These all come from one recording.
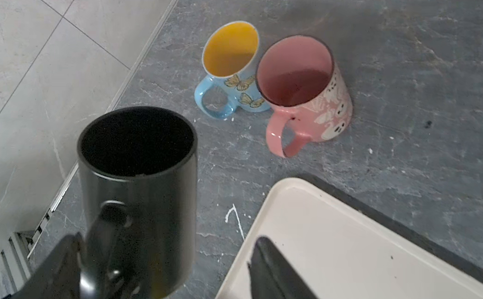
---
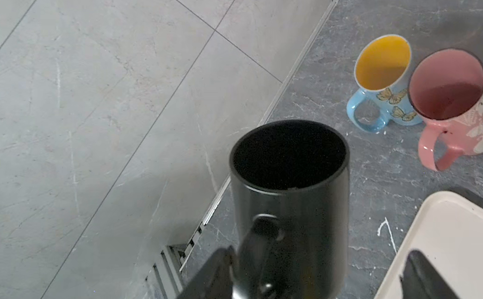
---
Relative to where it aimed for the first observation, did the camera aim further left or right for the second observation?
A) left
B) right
A) left
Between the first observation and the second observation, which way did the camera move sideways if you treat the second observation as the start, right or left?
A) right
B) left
A) right
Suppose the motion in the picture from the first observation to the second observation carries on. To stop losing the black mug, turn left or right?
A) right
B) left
A) right
